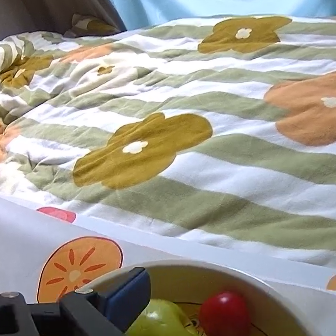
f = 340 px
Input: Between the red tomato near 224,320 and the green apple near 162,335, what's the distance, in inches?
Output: 1.6
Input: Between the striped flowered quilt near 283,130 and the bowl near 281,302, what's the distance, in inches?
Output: 18.8
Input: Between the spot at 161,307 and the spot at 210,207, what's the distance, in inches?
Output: 13.8
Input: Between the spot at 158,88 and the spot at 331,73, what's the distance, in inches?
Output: 17.5
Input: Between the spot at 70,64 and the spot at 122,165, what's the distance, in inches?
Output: 26.1
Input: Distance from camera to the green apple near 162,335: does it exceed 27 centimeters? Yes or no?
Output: No
